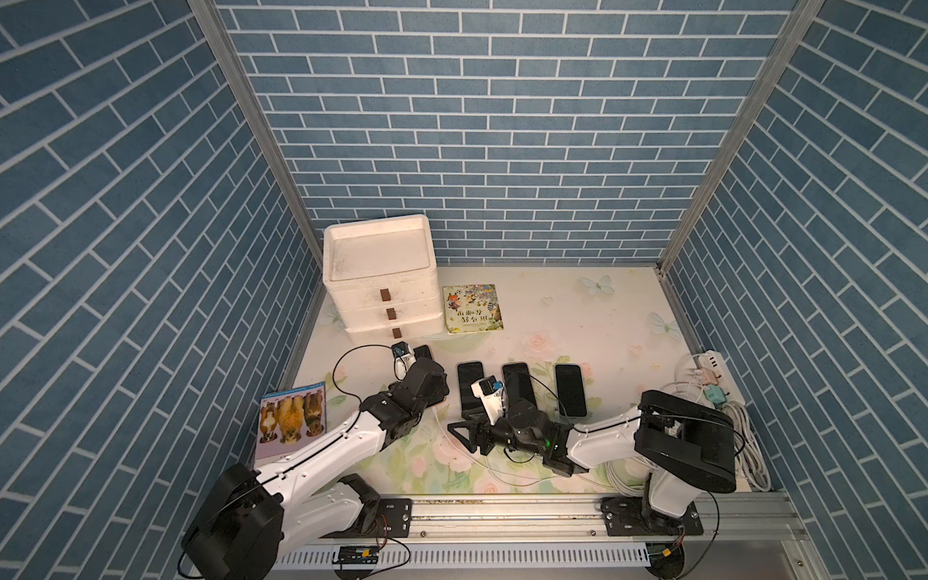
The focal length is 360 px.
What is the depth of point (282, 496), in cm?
42.6
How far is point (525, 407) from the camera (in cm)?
66.1
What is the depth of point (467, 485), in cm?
79.4
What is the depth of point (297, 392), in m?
0.926
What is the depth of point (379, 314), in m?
0.942
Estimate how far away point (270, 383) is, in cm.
95.4
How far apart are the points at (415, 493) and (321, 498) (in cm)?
26.3
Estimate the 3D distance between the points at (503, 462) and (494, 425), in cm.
16.0
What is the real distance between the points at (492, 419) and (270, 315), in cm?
64.9
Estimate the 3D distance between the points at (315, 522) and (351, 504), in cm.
8.5
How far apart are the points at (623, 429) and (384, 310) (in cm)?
63.9
